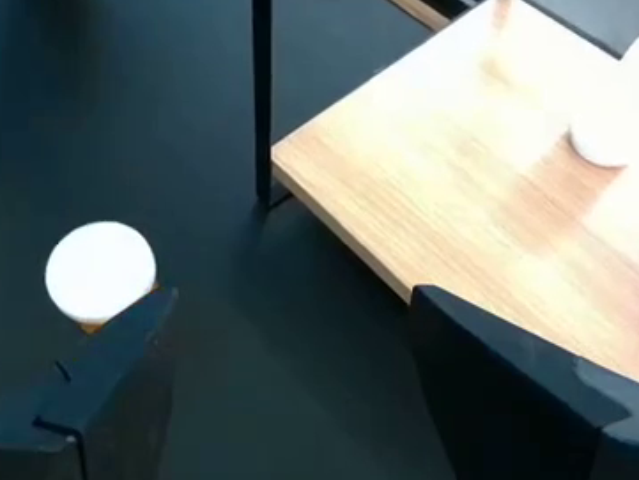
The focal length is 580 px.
Is nudging the cap at pixel column 101, row 259 to the left in the camera frame the way to close the gap between it and the gripper? no
Splitting the image down the middle, would the left piece hold less or more of the cap at pixel column 101, row 259 than the right piece? more
